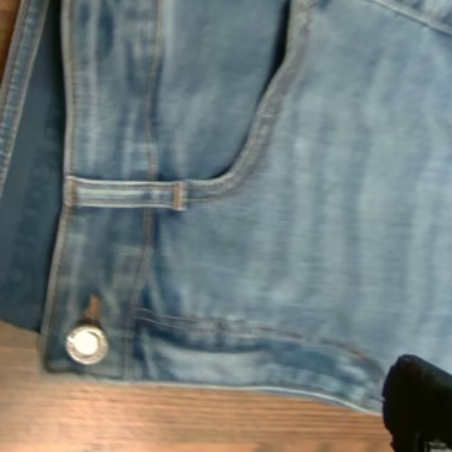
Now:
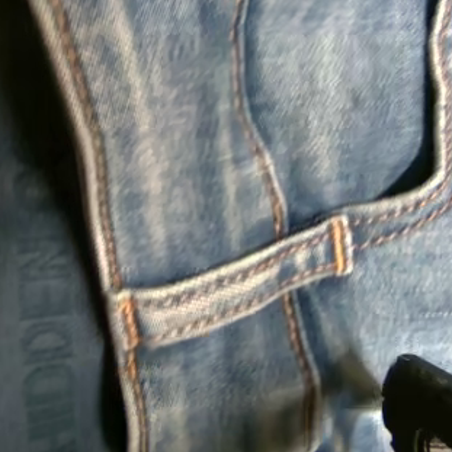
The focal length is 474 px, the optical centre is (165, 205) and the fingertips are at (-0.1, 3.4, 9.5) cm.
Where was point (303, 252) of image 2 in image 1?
[157, 190]
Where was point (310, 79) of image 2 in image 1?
[182, 117]
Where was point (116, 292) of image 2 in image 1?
[68, 175]
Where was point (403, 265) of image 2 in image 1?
[210, 216]
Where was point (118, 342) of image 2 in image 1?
[64, 199]
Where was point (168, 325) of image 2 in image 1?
[86, 196]
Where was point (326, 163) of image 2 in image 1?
[181, 156]
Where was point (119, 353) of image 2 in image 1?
[63, 205]
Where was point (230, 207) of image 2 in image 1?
[125, 157]
